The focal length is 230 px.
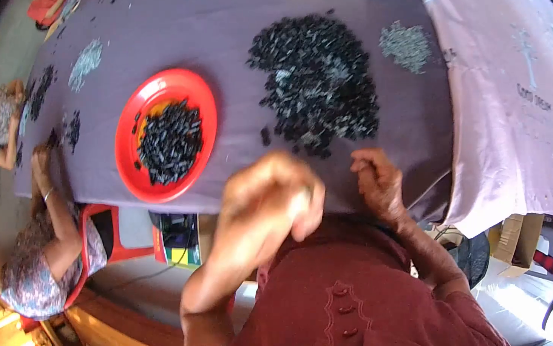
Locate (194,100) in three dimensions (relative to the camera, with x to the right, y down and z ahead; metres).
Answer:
(-0.163, -0.142, 0.421)

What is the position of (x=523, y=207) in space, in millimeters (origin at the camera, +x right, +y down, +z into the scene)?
(596, 70, 318)

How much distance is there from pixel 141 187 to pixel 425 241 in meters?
0.54

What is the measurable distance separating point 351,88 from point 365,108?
43 millimetres

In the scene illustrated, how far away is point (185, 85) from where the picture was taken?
0.42 metres

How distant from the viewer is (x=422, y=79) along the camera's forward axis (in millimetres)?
376

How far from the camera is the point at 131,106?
430mm

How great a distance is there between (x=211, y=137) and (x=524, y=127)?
0.73 meters

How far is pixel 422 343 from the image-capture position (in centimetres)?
13.7

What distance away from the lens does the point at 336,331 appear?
176mm

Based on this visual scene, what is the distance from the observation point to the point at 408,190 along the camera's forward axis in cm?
37.1

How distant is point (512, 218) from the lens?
57.4 cm

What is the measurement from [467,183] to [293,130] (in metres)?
0.36

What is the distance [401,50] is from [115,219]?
3.511 feet

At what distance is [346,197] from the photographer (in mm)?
382

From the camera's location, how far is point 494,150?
1.057 feet

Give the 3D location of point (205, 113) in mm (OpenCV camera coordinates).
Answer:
(-134, -111, 411)
